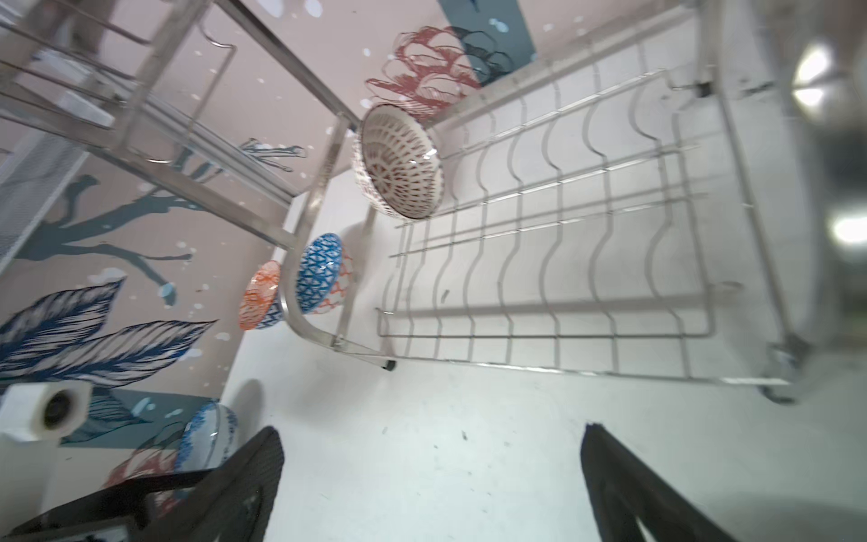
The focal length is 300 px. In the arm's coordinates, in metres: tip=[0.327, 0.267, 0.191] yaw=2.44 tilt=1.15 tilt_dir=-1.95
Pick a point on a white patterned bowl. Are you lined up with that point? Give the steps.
White patterned bowl: pixel (395, 159)
Spot straight below the gripper: (574, 459)
Error right in the image ≈ -0.104 m
Error up in the image ≈ 0.283 m
Image right, in the arm's axes = (cos(yaw), sin(yaw)) = (cos(2.44), sin(2.44)) = (-0.764, 0.645)
Image up, in the arm's axes = (-sin(yaw), cos(yaw)) = (-0.645, -0.764)
Move = error right × image right + error up × image up = -0.104 × (-0.764, 0.645) + 0.283 × (-0.645, -0.764) = (-0.103, -0.283) m
Target = tip + move = (0.327, 0.267) + (-0.103, -0.283) = (0.224, -0.016) m
Distance to move = √((-0.103)² + (-0.283)²) = 0.301 m
Lined up (within 0.02 m)? 0.301 ≥ 0.02, so no
